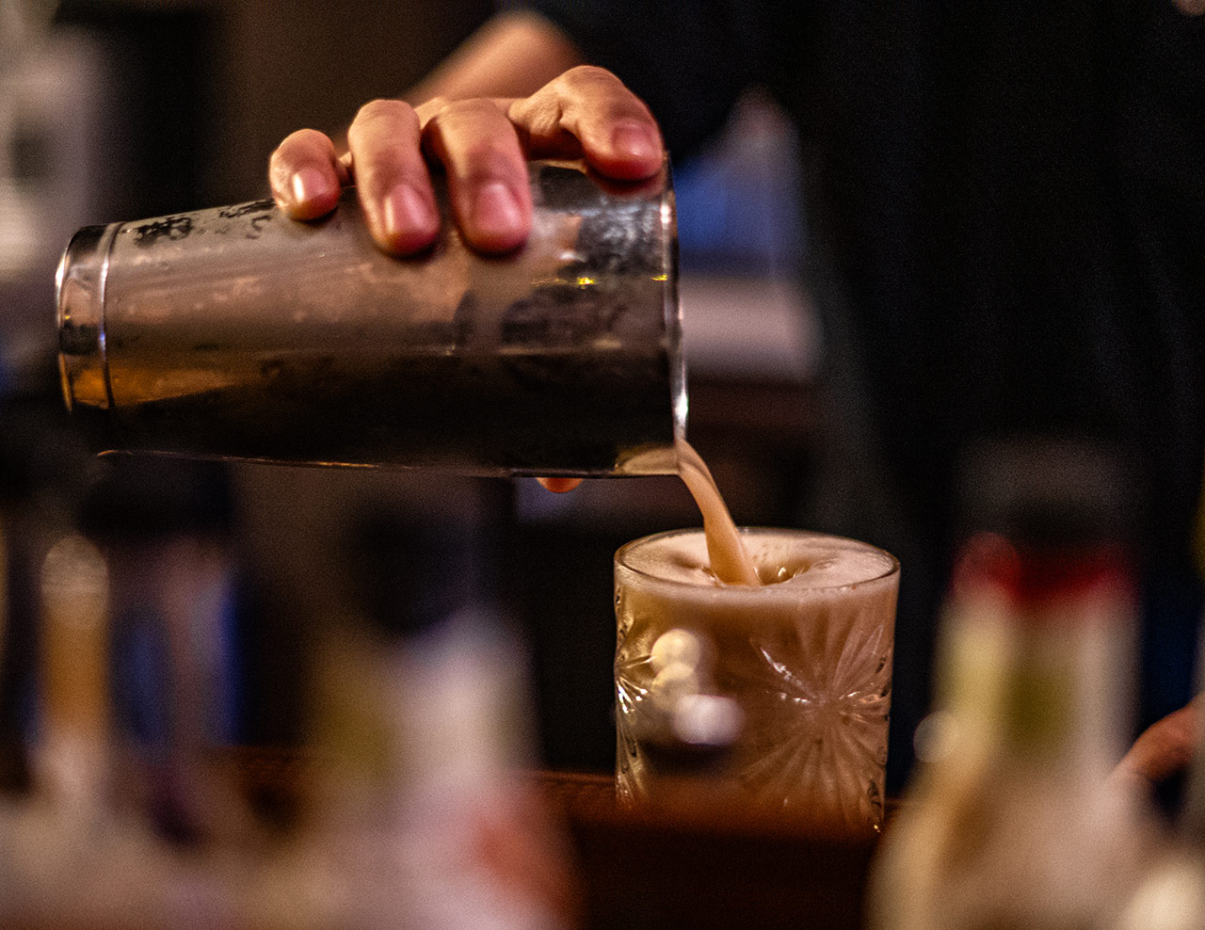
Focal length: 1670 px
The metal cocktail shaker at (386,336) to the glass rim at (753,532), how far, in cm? 15.0 cm
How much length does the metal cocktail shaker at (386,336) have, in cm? 16.5 cm
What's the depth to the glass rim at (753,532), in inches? 21.0 in
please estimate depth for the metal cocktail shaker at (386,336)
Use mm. 443 mm
